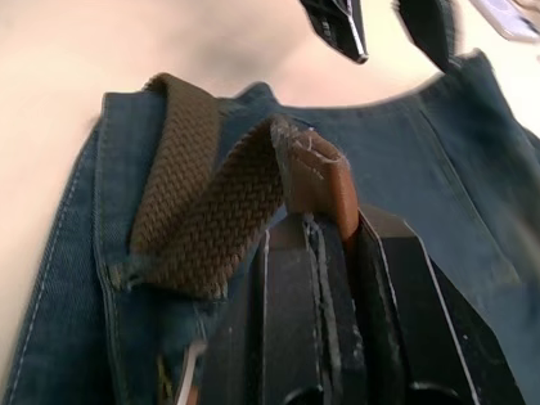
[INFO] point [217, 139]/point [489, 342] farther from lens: point [217, 139]
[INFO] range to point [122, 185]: 9.4 inches
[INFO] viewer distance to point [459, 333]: 2.5 inches
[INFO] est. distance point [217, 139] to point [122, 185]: 2.0 inches
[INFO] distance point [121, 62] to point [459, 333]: 11.9 inches
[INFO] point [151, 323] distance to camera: 7.8 inches
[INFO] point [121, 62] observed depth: 12.6 inches
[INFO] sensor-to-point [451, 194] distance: 13.1 inches
